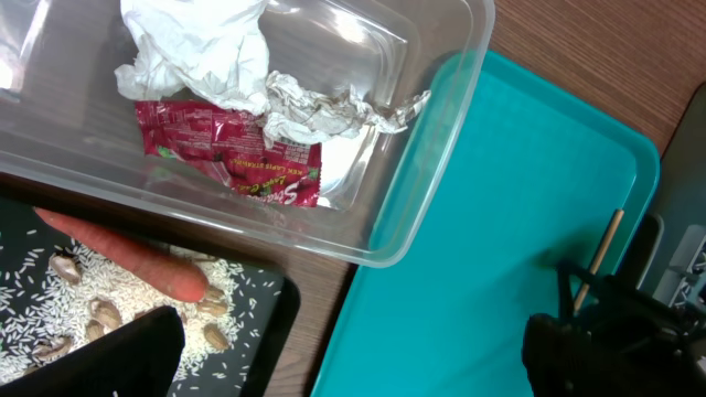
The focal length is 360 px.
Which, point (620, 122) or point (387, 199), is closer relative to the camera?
point (387, 199)

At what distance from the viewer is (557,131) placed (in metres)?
0.368

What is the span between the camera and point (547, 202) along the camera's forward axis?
0.383 metres

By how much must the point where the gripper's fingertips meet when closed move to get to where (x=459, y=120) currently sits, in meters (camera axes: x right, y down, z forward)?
(0.067, -0.083, 0.128)

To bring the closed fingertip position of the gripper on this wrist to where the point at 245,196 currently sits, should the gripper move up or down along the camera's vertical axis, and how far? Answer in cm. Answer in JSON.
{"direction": "up", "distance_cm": 3.6}

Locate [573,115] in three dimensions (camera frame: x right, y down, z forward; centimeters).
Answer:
(22.5, -8.7, 36.6)

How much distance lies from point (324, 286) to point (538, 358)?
10.36 inches

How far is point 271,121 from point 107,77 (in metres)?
0.125

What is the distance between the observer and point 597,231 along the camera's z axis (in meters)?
0.409

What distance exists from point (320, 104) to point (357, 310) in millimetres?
197

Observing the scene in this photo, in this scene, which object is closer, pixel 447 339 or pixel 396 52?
pixel 396 52

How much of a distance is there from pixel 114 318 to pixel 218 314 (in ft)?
0.261

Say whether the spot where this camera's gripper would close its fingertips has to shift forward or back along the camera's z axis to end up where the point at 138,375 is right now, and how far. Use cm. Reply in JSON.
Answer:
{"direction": "back", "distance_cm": 1.7}

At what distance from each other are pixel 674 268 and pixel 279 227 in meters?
0.409

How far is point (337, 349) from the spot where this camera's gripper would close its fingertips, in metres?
0.278

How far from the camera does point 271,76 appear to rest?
25.6 cm

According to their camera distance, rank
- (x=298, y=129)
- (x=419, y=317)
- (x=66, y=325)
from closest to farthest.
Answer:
(x=298, y=129)
(x=66, y=325)
(x=419, y=317)

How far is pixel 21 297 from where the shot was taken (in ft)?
0.884

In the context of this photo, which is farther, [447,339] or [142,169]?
[447,339]

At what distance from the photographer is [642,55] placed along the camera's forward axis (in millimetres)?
381

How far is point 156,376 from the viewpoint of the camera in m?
0.084

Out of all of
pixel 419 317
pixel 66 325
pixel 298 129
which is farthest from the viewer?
pixel 419 317

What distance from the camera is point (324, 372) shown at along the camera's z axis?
1.142 ft

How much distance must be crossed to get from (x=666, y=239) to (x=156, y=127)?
505 mm

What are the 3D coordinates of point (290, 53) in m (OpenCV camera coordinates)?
(-0.050, -0.116, 0.283)

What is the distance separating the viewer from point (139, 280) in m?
0.284

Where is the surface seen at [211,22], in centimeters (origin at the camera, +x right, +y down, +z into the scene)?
(-9.6, -11.8, 23.8)
